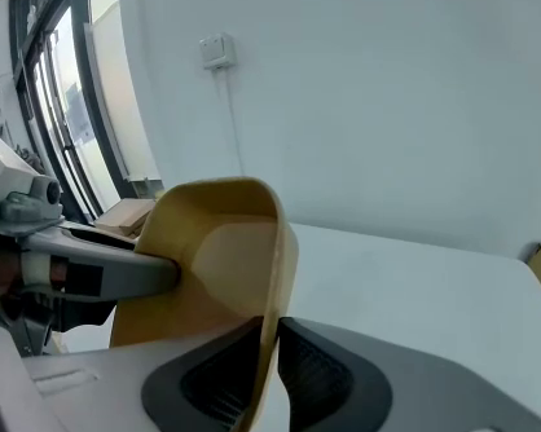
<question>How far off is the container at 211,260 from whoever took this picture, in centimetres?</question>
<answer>15.3 centimetres</answer>
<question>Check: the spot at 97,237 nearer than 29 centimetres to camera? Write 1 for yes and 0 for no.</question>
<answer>1</answer>
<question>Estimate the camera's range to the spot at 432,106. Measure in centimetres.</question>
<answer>33.4 centimetres</answer>
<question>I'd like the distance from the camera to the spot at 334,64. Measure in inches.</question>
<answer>14.6 inches</answer>
